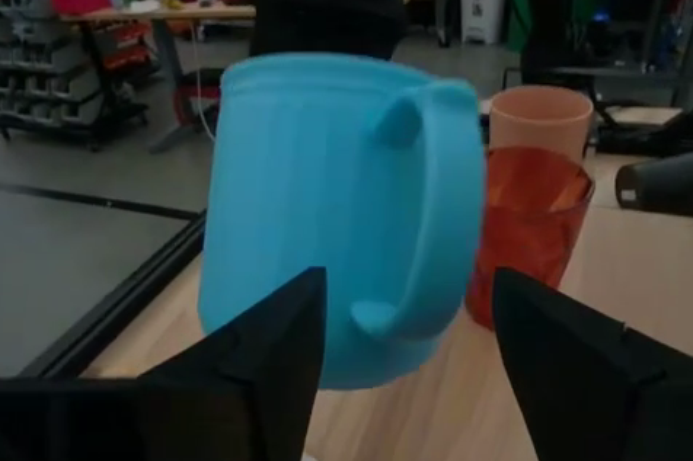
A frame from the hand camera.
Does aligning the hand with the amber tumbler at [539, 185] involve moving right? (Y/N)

Y

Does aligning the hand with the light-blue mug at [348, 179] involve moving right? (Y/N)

N

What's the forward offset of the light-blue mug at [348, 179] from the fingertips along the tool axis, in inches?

0.6 in

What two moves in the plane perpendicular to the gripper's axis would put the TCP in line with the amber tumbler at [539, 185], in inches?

4.2 in to the right / 1.6 in down

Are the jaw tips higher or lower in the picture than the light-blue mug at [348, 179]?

lower

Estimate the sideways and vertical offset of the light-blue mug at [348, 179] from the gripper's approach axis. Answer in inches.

0.7 in to the left / 0.9 in up

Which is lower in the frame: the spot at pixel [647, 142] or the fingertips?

the fingertips

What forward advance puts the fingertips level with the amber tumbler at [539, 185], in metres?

0.227 m

